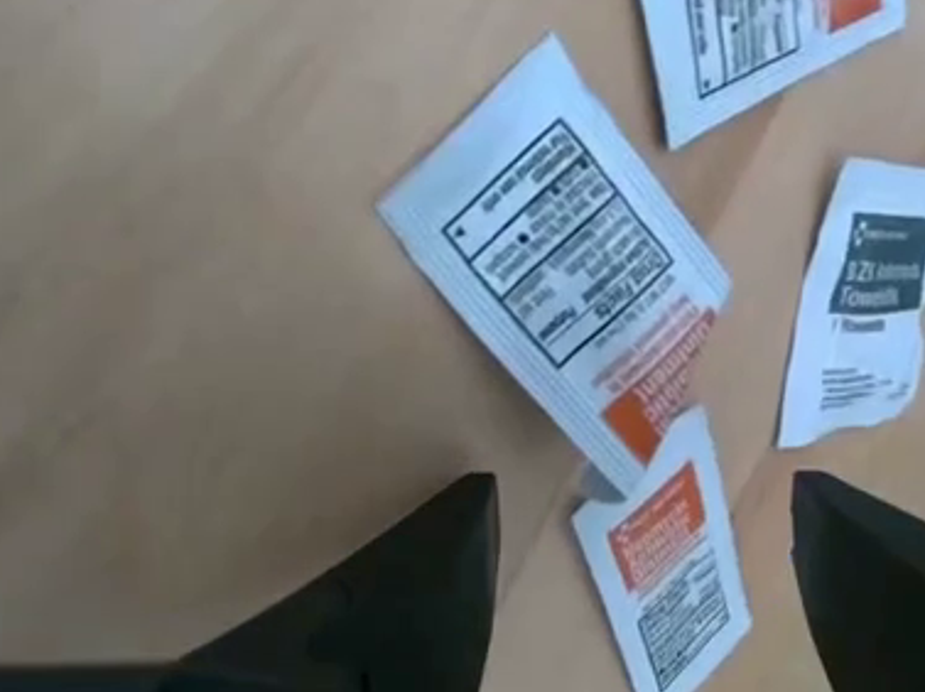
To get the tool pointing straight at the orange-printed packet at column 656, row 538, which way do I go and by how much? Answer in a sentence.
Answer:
You'd go 0.1 inches to the right and 0.8 inches down.
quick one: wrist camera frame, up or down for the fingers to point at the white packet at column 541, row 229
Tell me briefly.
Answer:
Up from the camera's view.
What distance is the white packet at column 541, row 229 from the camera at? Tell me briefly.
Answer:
Approximately 4.1 inches.
